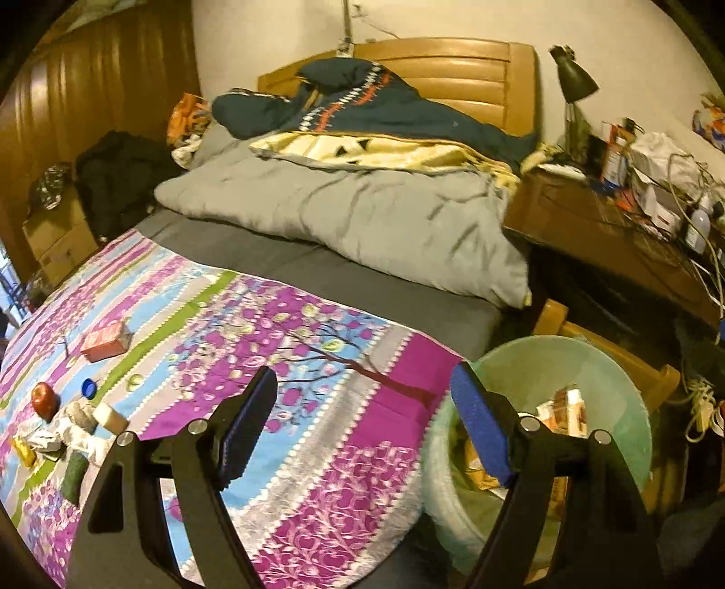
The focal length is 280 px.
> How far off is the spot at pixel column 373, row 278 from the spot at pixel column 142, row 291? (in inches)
Straight line: 21.9 in.
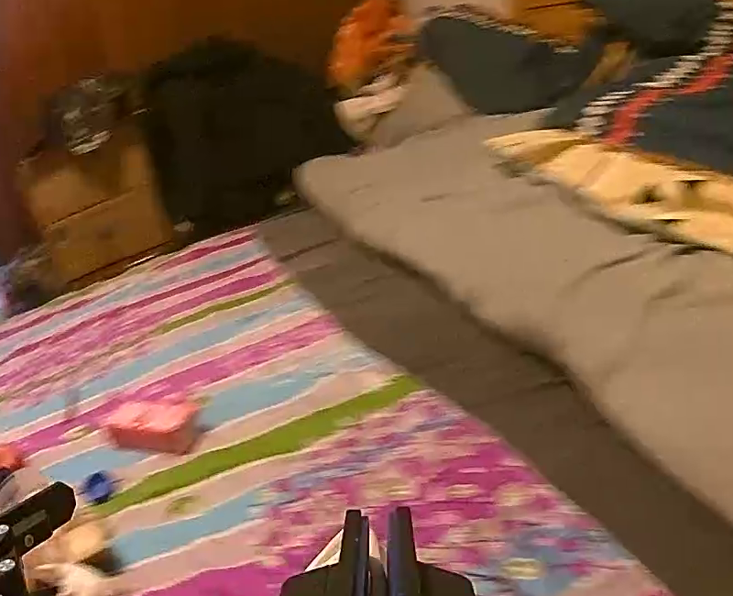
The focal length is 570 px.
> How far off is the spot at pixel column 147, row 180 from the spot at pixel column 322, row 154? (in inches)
Straight line: 23.2 in.
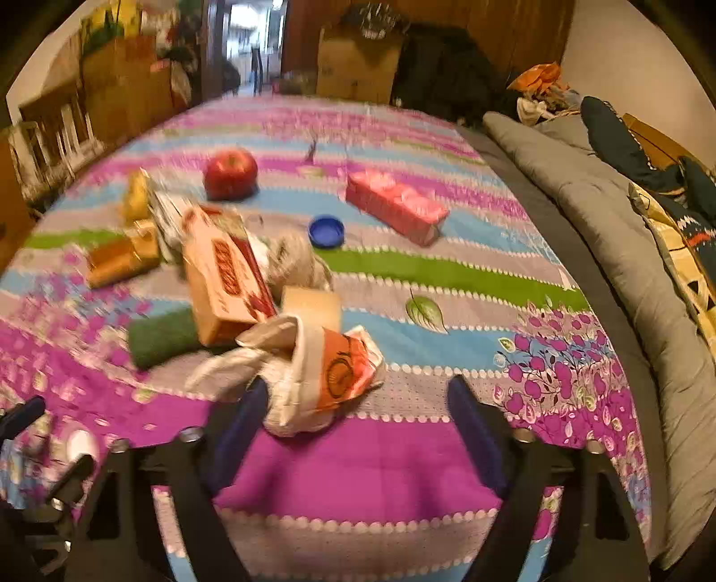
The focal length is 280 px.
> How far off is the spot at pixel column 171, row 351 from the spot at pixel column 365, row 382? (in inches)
Straight line: 5.6 in.
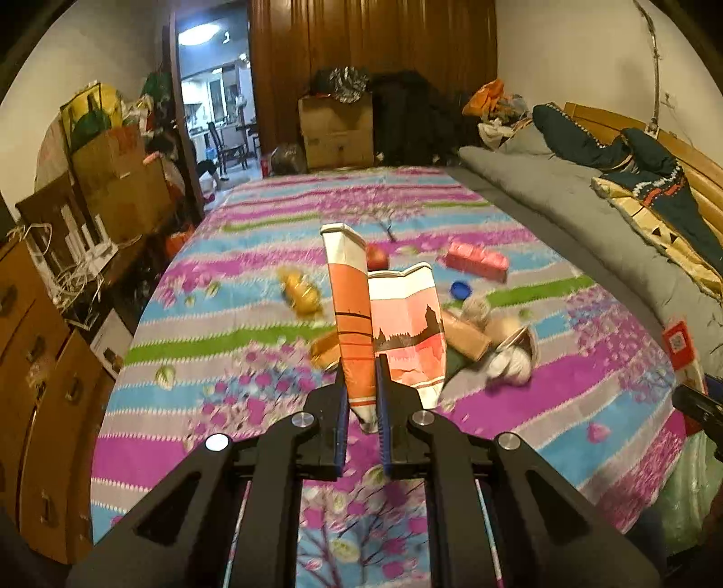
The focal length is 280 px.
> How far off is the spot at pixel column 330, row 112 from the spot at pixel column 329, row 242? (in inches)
Straight line: 63.6 in.
